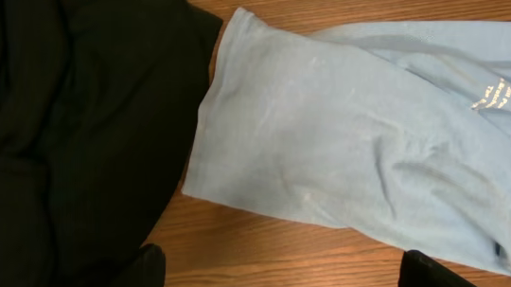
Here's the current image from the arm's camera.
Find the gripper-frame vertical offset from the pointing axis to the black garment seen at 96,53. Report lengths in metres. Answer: up 0.031 metres
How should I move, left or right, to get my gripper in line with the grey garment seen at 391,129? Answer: right
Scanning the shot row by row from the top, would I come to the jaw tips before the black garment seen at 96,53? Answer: no
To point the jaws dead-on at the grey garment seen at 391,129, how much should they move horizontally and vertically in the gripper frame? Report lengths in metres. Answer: right 0.109 metres, down 0.044 metres
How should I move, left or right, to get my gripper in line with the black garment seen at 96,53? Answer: left
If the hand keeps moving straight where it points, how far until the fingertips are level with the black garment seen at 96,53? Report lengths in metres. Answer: about 0.217 metres
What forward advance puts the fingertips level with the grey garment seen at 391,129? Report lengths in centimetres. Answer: about 21.8 centimetres
